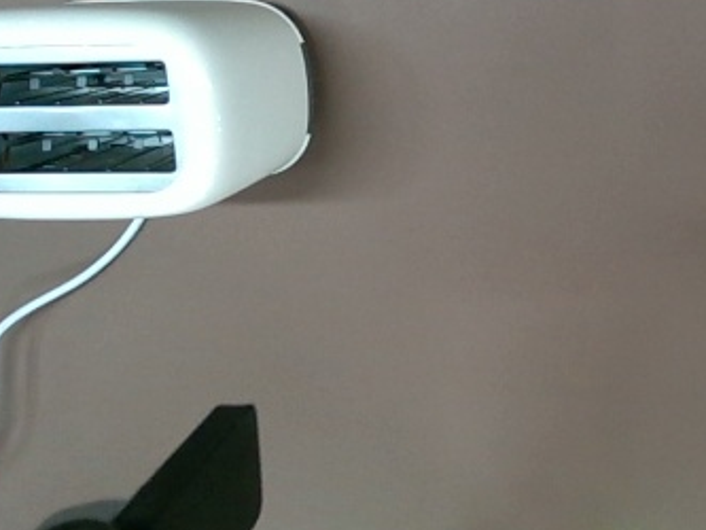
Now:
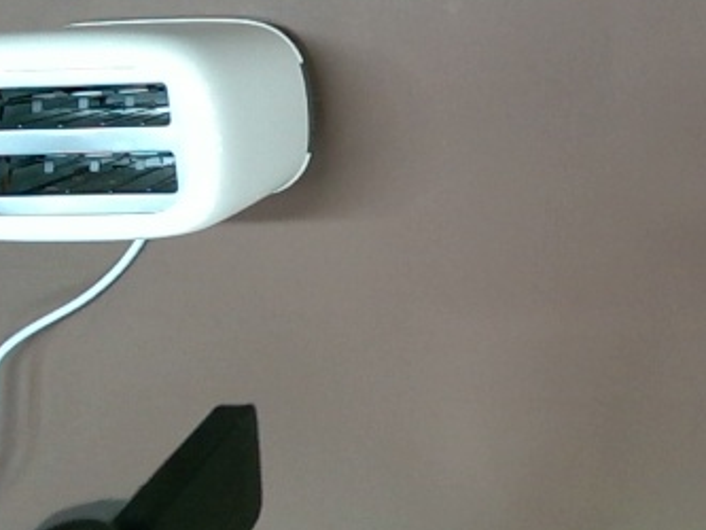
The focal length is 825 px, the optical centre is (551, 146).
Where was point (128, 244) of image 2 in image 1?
[127, 223]
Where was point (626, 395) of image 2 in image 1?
[625, 380]
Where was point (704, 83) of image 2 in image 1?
out of view
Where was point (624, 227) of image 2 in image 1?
[625, 212]
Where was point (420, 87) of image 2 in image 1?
[421, 69]
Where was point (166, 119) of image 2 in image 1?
[164, 98]
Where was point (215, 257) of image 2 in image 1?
[213, 238]
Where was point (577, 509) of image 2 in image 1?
[575, 494]
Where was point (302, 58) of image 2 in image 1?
[302, 38]
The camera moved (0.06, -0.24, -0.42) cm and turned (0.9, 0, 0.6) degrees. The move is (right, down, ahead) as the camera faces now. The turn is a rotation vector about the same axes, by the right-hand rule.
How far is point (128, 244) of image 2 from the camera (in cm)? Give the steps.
Match in image 1: (127, 223)
Lens distortion: small
Without the rotation = (127, 223) rotated by (-0.9, 0, -0.6) degrees = (127, 241)
Parallax in y = 241 - 244 = -3 px, too small to triangulate
Depth by eye ~ 67.1 cm
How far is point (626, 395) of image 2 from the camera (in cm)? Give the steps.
Match in image 1: (625, 380)
Lens distortion: small
Without the rotation = (625, 380) rotated by (-0.9, 0, -0.6) degrees = (628, 393)
Parallax in x = 628 - 626 = 2 px, too small to triangulate
Depth by eye ~ 67.2 cm
